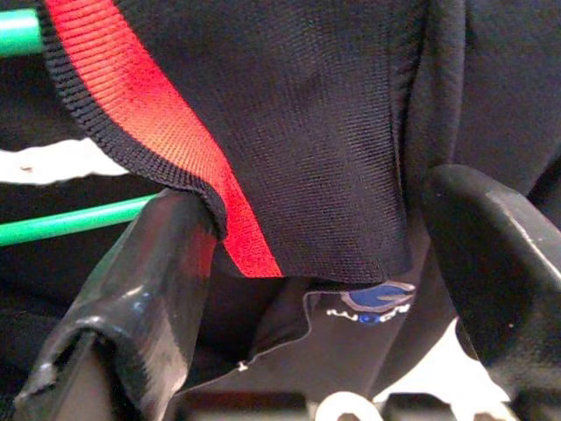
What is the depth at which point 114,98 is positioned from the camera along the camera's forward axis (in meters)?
0.072

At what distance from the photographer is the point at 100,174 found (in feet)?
0.351

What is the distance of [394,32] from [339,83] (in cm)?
1.5

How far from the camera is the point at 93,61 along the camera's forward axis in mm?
67

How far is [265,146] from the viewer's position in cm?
8.7

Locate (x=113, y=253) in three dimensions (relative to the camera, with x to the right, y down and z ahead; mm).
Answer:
(-29, 8, 62)

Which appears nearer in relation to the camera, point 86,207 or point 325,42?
point 325,42

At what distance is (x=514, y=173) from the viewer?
10.6 cm

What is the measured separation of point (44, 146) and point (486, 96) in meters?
0.127

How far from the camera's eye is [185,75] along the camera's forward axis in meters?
0.076

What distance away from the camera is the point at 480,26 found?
8.0 centimetres

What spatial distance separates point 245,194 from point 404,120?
4.5cm

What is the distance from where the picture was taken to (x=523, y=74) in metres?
0.087

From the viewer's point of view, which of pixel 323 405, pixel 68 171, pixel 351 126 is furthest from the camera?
pixel 68 171

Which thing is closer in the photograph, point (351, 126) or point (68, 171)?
point (351, 126)

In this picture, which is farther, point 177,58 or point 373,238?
point 373,238

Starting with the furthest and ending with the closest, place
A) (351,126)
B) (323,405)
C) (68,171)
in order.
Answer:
(68,171)
(351,126)
(323,405)

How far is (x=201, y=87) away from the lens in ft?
0.258

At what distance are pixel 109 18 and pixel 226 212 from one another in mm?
46

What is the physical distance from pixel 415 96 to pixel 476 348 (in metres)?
0.057

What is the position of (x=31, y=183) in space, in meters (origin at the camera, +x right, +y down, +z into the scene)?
(-0.082, -0.008, 0.115)

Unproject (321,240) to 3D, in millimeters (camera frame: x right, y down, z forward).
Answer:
(11, 10, 103)

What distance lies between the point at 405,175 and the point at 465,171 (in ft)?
0.070
